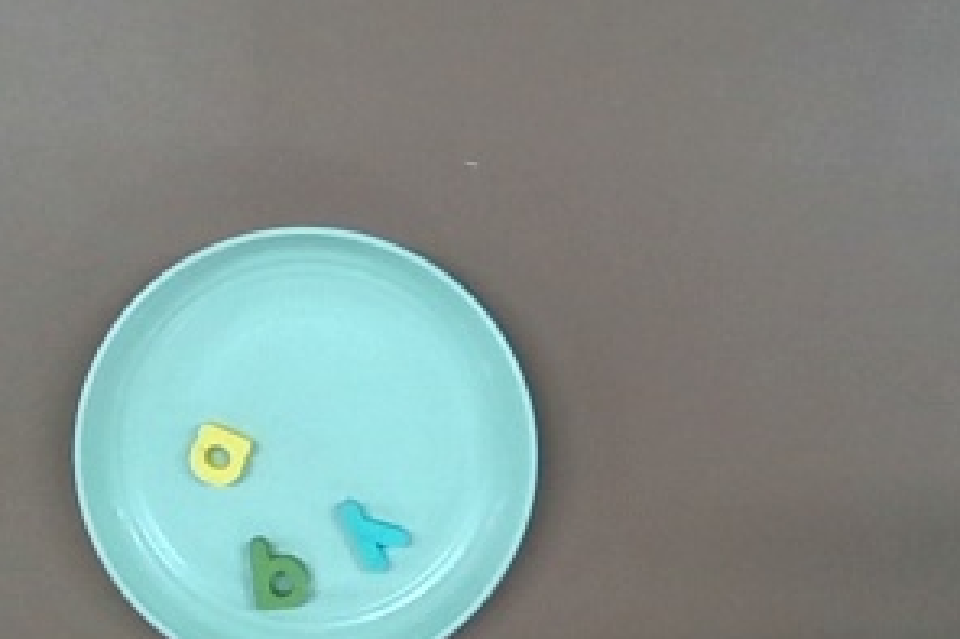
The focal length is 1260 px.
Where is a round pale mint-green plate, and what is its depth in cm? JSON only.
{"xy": [332, 345], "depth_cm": 55.3}
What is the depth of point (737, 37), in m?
0.54
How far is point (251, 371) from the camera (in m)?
0.56
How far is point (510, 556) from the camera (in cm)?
54.3
